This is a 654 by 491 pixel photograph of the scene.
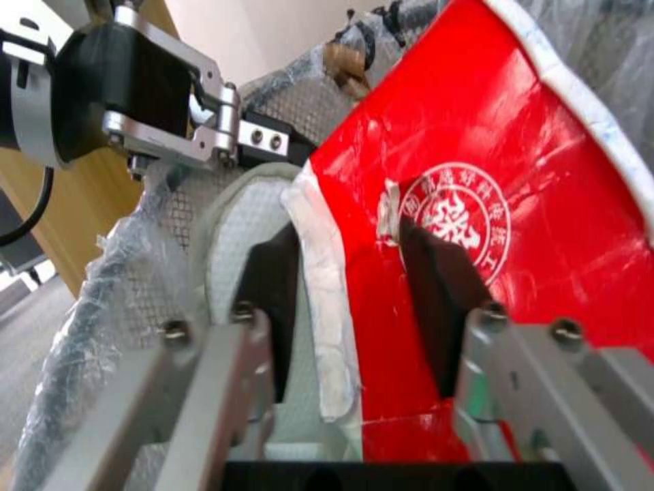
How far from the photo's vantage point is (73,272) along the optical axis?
0.437m

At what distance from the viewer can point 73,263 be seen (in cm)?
43.7

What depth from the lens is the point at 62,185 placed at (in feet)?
1.433

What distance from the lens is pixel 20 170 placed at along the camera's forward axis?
0.400m

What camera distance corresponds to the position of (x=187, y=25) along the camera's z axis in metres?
0.938

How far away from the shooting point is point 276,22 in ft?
2.767
